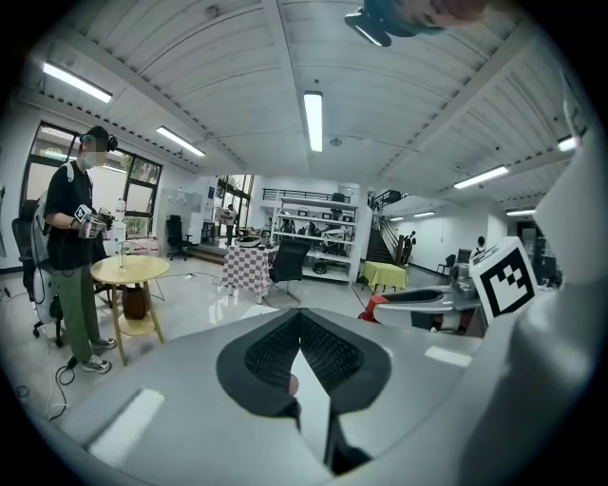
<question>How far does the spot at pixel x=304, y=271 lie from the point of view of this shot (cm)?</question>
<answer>~343.3 cm.</answer>
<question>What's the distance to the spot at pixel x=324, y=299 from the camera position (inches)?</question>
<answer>~93.6 in.</answer>
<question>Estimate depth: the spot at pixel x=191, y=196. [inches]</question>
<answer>~148.6 in.</answer>
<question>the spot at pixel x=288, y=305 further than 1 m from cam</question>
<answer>Yes.</answer>
